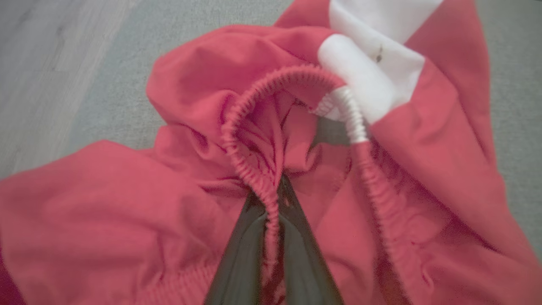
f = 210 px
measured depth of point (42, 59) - 61.0 cm
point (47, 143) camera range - 52.1 cm
